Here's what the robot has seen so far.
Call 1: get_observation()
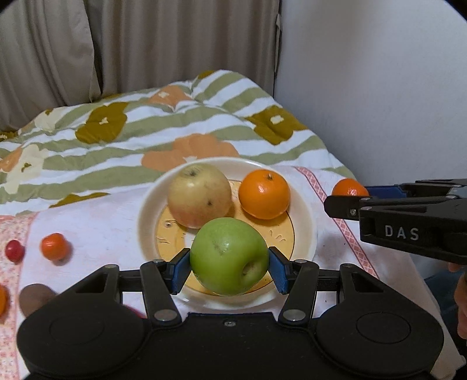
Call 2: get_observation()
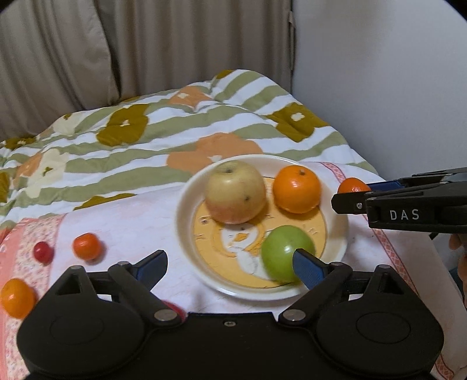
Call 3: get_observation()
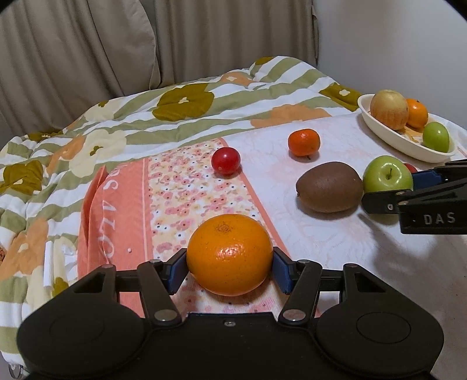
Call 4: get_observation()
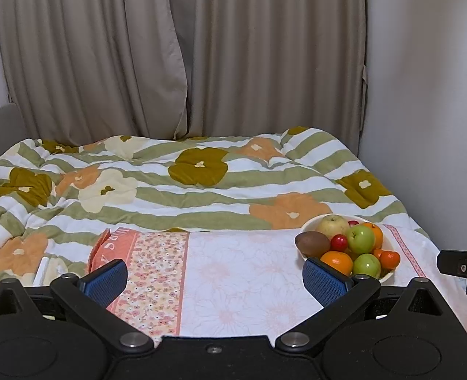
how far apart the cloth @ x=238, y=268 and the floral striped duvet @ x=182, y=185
about 64.6 cm
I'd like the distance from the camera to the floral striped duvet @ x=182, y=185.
about 105.8 cm
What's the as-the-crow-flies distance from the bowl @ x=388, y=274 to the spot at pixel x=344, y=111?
about 131.1 cm
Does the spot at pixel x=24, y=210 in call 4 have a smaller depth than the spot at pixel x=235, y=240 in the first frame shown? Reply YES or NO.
NO
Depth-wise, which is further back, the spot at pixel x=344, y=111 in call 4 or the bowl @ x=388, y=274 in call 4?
the spot at pixel x=344, y=111 in call 4
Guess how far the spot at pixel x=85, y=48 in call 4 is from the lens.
about 115.7 cm
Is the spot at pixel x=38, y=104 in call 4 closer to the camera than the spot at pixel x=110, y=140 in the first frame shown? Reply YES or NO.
NO
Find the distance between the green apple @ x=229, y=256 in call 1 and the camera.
about 11.9 cm
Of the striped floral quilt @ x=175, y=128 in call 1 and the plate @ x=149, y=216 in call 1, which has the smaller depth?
the plate
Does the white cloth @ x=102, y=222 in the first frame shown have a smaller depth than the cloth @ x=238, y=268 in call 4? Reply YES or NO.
YES
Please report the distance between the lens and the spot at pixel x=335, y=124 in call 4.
about 154.7 cm
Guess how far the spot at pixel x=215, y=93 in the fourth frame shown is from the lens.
about 140.8 cm
